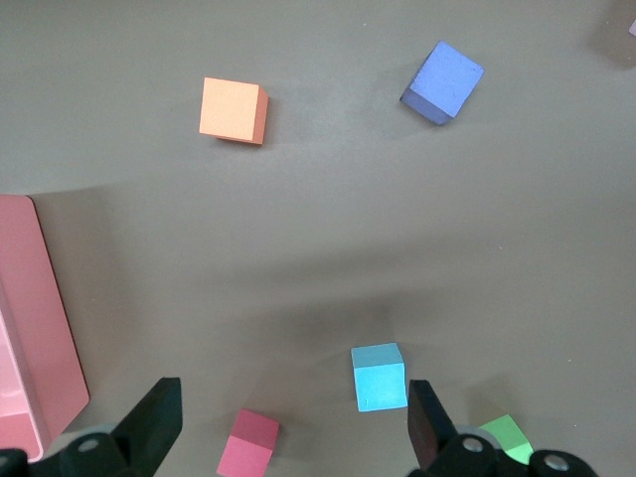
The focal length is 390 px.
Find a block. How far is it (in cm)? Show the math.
Position in the image: (447, 79)
Opposite edges: (422, 115), (462, 54)
Size in pixels = √((462 − 422)² + (115 − 54)²) = 73 px
Actual size ≈ 7.7 cm
Depth = focal length × actual size ÷ size in pixels = 390 × 7.7 ÷ 73 = 41.1 cm
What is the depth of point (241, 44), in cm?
46.6
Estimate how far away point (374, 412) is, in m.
0.54
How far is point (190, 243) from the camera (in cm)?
50.8
